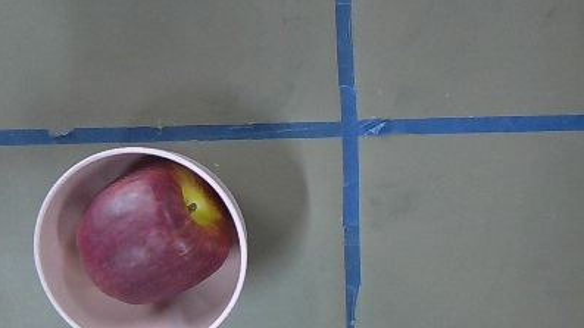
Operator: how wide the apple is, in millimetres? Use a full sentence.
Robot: In reality, the apple is 82 mm wide.
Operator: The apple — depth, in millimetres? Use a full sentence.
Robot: The apple lies at roughly 371 mm from the camera.
